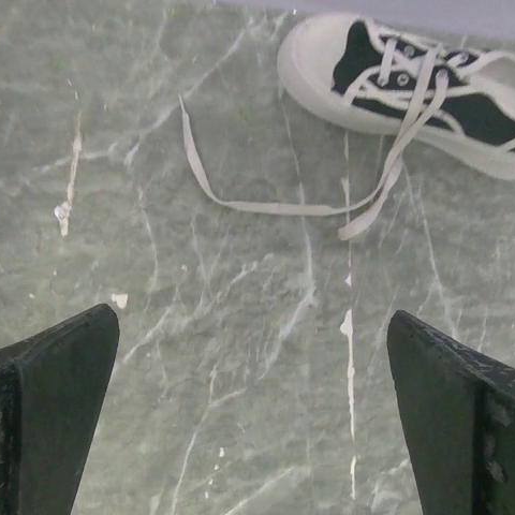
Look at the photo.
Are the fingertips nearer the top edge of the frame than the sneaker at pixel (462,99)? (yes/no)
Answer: No
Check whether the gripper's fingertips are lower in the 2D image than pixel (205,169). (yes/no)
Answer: Yes
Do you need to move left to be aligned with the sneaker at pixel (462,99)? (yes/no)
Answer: No
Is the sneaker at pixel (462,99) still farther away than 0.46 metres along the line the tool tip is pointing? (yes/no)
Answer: No
